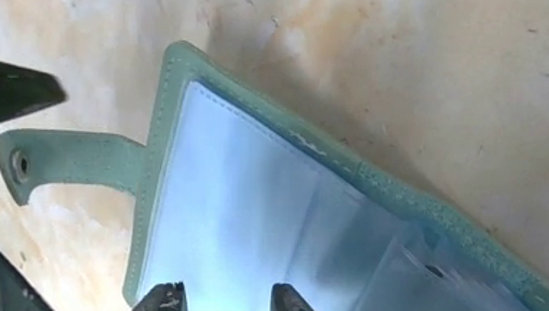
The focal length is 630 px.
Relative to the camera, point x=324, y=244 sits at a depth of 14.5 centimetres.
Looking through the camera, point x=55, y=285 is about 29.5 centimetres away.
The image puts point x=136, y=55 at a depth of 20.7 centimetres.
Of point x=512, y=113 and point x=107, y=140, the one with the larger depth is point x=107, y=140.
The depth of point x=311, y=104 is 15.7 centimetres.
